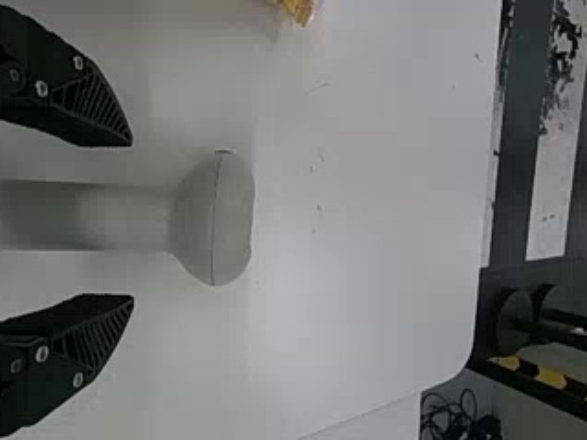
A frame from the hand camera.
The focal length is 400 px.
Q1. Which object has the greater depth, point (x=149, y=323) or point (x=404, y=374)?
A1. point (x=404, y=374)

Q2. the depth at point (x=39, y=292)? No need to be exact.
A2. 20 centimeters

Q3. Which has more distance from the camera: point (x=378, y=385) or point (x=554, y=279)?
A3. point (x=554, y=279)

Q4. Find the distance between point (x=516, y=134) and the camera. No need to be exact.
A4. 187 centimeters

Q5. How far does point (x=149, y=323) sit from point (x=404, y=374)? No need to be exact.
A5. 25 centimeters

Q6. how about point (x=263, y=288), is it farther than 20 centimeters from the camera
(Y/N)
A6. Y

